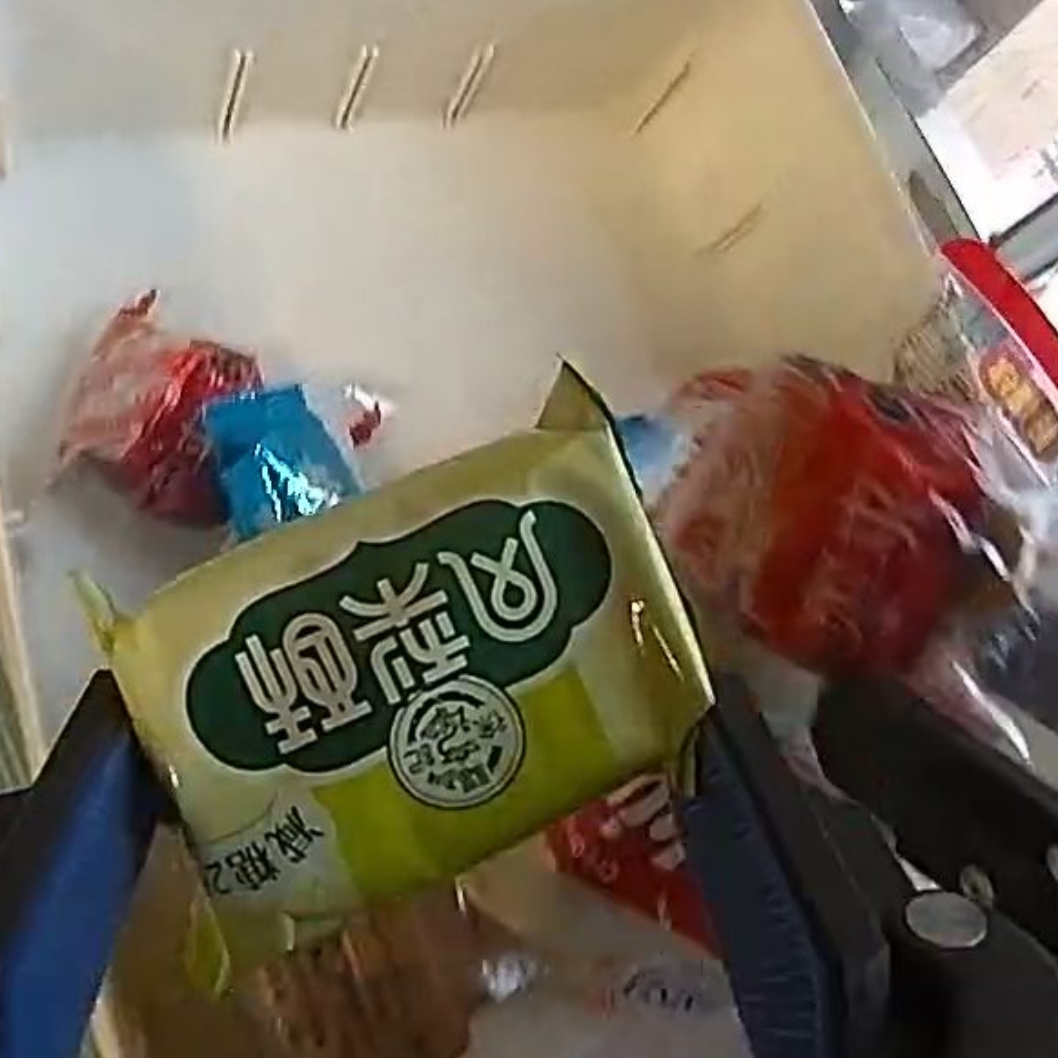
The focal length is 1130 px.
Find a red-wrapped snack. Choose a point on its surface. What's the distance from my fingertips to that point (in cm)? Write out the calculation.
Where the fingertips would meet: at (400, 711), depth ≈ 13.1 cm
Red-wrapped snack: at (141, 394), depth ≈ 26.2 cm
Forward = object depth − fingertip depth = 26.2 − 13.1 = 13.1 cm
Right of the fingertips ≈ -6.2 cm
Down from the fingertips ≈ -4.0 cm
Distance = √(forward² + right² + down²) = √(13.1² + (-6.2)² + (-4.0)²) = 15.0 cm
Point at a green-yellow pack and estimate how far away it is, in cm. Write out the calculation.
Location: (385, 691)
Opposite edges: (166, 781), (659, 554)
Apparent span = √((659 − 166)² + (781 − 554)²) = 543 px
Actual span ≈ 5.4 cm
Depth = focal length × actual span ÷ apparent span = 1130 × 5.4 ÷ 543 = 11.2 cm
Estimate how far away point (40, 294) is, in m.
0.295
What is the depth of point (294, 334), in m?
0.316
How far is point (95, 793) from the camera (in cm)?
9.6
